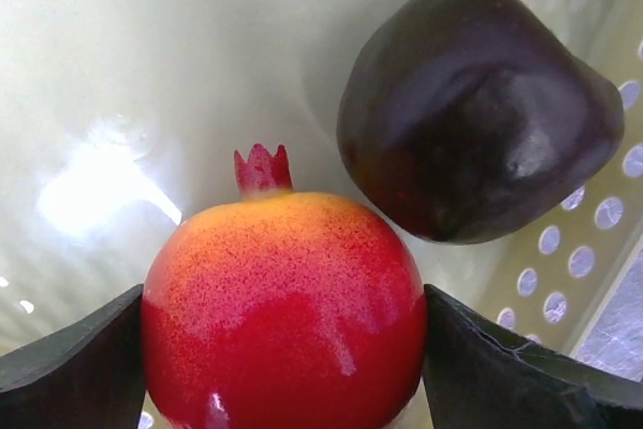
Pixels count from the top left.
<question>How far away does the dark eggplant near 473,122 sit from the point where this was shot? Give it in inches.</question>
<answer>4.0</answer>
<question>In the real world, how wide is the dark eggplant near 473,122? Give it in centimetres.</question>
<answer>5.9</answer>
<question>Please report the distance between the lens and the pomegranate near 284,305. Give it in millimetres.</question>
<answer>106</answer>
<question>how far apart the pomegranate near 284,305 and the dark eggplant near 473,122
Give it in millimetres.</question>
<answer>56</answer>
